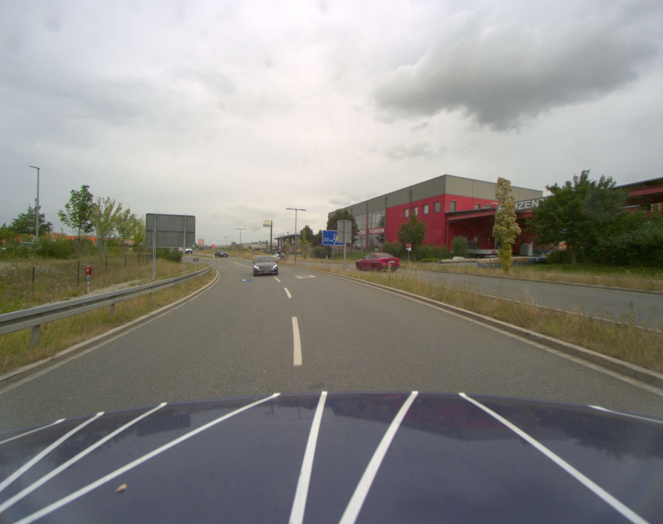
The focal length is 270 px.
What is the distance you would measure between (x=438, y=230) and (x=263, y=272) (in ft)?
92.8

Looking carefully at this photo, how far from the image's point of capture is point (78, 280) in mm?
13499

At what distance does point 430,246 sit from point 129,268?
33.5 metres

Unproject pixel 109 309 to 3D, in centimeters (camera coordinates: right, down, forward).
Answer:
(-532, 114, 630)

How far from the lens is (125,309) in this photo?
7.51 metres

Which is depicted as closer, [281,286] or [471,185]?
[281,286]

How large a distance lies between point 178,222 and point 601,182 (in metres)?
26.3

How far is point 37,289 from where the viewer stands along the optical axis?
465 inches

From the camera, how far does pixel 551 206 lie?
59.8ft

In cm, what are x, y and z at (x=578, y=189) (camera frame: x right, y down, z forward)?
(1636, -481, 1809)

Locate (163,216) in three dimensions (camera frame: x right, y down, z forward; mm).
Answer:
(-10093, -2694, 15788)

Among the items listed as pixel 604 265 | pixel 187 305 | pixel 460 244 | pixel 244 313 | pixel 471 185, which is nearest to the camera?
pixel 244 313

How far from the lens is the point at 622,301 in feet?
26.6

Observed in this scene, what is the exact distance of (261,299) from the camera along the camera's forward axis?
10048mm

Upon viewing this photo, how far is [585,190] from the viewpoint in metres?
17.4

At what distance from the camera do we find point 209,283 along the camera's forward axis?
15525 mm

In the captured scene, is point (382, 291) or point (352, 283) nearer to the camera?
point (382, 291)

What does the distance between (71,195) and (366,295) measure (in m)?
27.4

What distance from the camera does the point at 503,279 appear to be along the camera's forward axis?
13687 mm

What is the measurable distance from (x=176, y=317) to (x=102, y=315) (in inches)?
68.0

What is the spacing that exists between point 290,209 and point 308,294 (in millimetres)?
22860

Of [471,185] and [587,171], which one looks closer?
[587,171]

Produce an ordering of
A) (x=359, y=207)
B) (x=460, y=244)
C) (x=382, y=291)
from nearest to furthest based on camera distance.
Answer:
(x=382, y=291) → (x=460, y=244) → (x=359, y=207)
